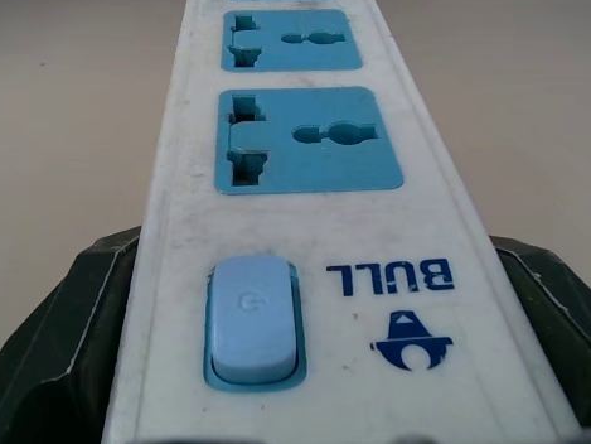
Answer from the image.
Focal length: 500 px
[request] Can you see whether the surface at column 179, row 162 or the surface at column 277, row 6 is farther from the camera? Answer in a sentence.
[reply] Between the surface at column 277, row 6 and the surface at column 179, row 162, the one that lies farther from the camera is the surface at column 277, row 6.
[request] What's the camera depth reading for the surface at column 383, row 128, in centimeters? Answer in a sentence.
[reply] The surface at column 383, row 128 is at a depth of 9.3 centimeters.
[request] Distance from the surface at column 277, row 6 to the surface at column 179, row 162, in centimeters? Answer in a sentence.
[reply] Measured point to point, the surface at column 179, row 162 and the surface at column 277, row 6 are 6.3 centimeters apart.
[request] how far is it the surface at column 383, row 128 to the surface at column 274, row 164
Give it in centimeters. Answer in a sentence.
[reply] As the crow flies, the surface at column 383, row 128 to the surface at column 274, row 164 is 2.3 centimeters.
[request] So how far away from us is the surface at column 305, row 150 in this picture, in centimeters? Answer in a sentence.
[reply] Relative to the camera, the surface at column 305, row 150 sits at a depth of 8.8 centimeters.
